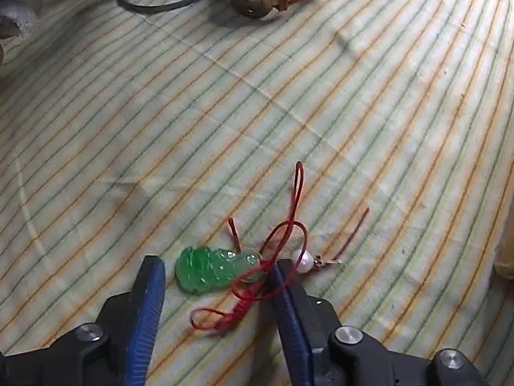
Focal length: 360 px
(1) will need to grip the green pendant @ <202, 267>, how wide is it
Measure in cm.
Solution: Just about 1.5 cm.
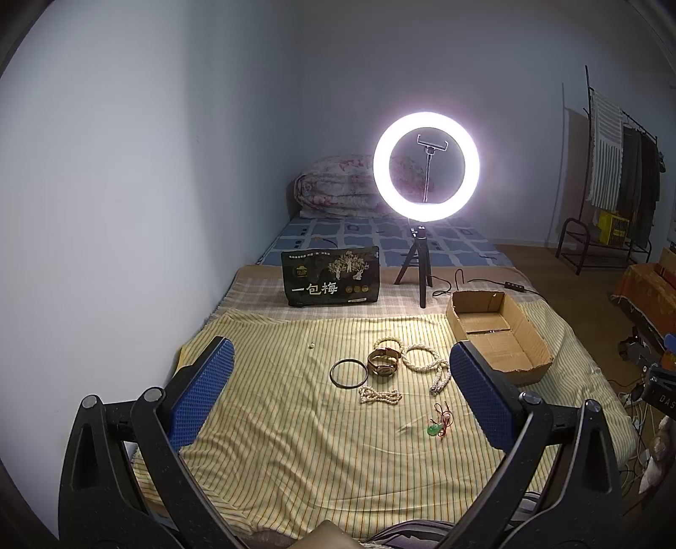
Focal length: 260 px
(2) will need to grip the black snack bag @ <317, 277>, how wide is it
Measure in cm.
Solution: Just about 13.9 cm.
